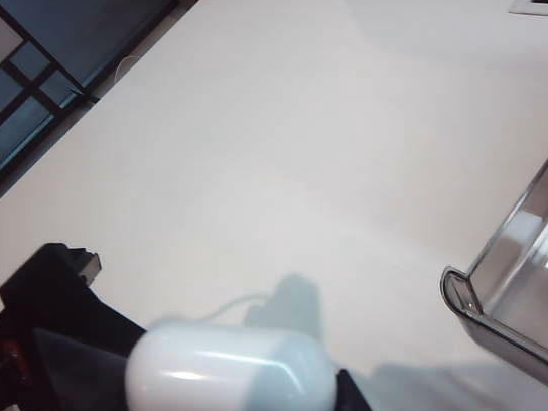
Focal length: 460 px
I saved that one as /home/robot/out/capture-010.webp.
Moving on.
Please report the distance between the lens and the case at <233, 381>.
Approximately 85 mm.
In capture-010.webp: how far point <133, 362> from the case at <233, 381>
The distance is about 21 mm.
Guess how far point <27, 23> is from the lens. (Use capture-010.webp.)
Depth: 2396 mm.
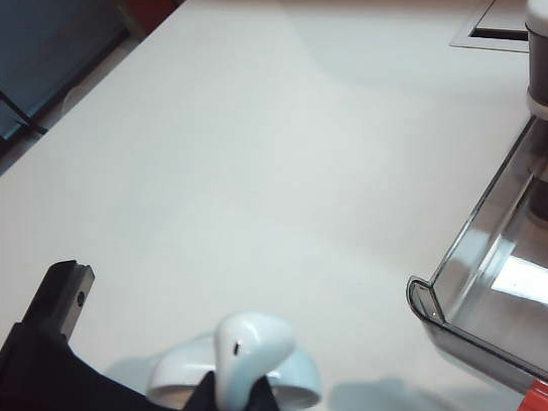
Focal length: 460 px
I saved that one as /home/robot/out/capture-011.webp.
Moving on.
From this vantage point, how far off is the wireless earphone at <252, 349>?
Estimated at 90 mm.
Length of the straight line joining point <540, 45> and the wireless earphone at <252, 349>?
Straight line: 197 mm.
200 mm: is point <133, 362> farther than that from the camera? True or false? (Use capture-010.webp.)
False.
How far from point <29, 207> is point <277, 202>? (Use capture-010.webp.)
387 mm
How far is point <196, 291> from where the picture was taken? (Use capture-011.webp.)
Estimated at 386 mm.
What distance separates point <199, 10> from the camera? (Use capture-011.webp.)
Around 745 mm.
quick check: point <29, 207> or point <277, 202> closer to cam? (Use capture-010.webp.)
Point <277, 202> sits closer.
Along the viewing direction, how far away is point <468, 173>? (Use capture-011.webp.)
It's roughly 351 mm from the lens.
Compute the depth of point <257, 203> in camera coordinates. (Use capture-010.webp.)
419 mm, roughly.
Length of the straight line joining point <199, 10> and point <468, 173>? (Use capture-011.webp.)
Around 557 mm, point to point.
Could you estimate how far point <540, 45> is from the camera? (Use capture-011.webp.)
Its depth is about 206 mm.
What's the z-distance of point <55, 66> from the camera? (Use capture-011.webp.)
2631 mm or so.
